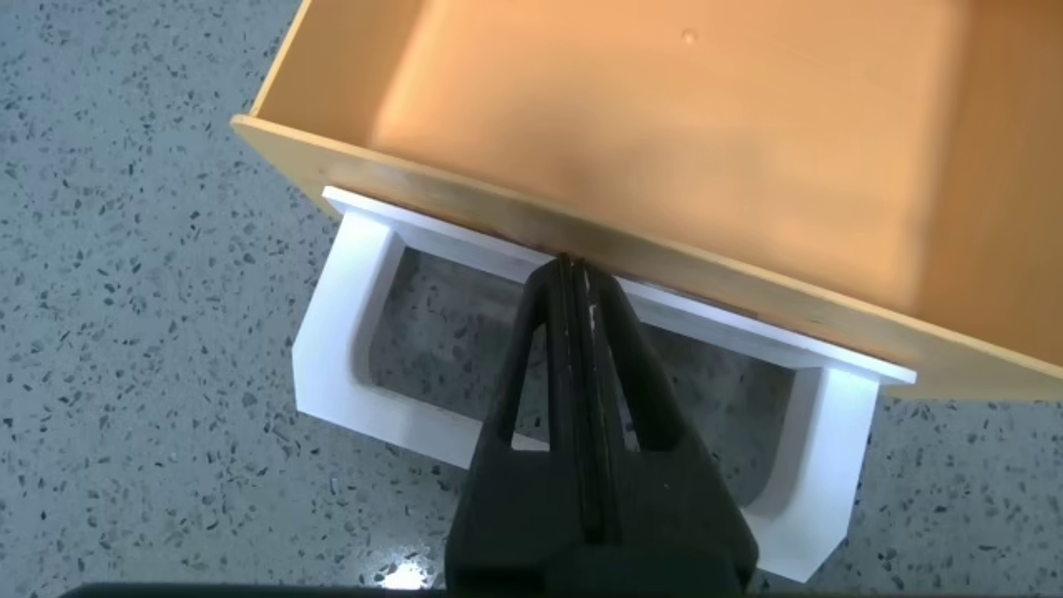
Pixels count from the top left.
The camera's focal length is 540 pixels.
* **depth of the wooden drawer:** 17.1 cm
